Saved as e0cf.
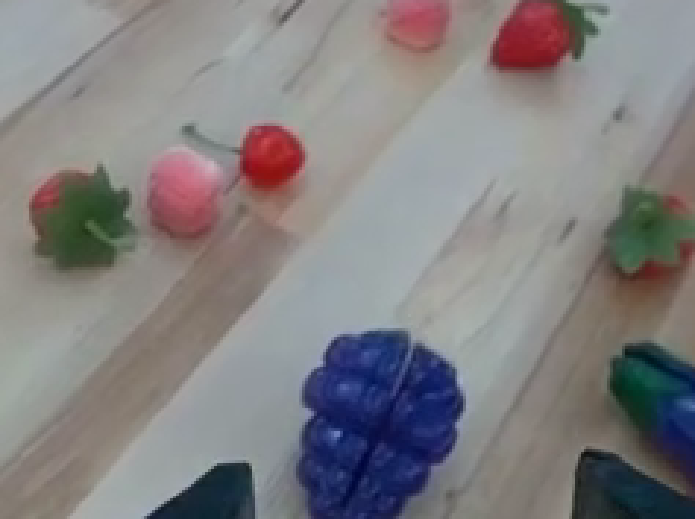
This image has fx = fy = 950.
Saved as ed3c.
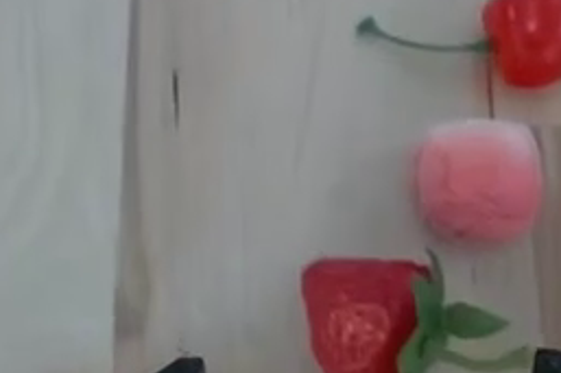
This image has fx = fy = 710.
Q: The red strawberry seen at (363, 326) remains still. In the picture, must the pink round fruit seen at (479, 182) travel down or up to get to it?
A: down
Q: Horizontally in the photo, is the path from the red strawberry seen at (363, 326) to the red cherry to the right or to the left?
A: right
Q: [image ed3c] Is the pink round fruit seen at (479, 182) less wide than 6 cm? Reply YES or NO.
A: YES
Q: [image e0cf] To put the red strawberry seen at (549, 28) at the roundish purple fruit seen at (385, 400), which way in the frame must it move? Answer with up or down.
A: down
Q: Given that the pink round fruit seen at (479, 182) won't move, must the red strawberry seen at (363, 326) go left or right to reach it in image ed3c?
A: right
